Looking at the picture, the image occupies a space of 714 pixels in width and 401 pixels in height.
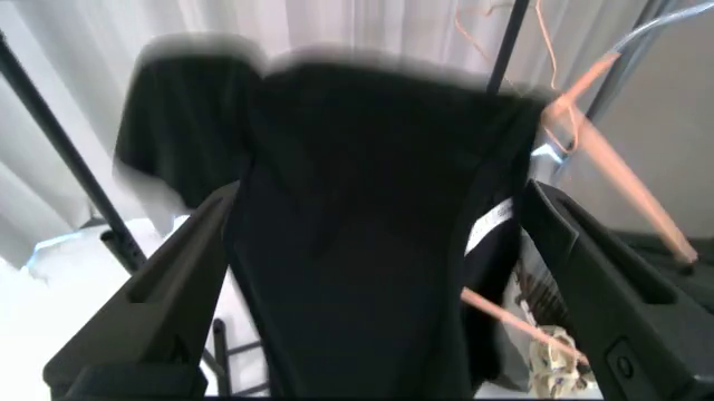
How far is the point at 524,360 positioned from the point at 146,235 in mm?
1474

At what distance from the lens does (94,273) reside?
1.397 meters

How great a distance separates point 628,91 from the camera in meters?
1.416

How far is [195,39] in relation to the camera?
107.2 cm

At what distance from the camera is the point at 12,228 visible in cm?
138.4

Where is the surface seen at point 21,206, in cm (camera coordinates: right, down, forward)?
(-127.4, 1.5, 136.1)

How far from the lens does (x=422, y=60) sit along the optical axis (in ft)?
4.516

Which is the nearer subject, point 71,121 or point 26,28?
point 26,28

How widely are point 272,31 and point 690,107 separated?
4.735 ft

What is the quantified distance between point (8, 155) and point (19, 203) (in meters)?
0.234

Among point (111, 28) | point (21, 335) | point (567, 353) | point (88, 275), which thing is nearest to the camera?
point (567, 353)

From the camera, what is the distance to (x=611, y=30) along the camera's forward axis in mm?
1469

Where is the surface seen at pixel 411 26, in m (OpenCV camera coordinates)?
(0.195, -0.617, 1.254)

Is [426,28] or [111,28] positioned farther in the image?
[426,28]

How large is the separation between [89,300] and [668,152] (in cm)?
220.1

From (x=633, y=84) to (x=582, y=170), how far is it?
1.319ft

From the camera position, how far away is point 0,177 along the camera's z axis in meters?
1.257

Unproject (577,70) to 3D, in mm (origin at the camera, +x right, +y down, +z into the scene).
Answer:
(981, -584, 1579)

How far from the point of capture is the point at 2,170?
4.073 ft

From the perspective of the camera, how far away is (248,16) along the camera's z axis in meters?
1.100

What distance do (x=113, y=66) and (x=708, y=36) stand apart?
6.253 feet

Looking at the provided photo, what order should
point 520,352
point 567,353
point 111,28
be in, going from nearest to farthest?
point 567,353
point 520,352
point 111,28
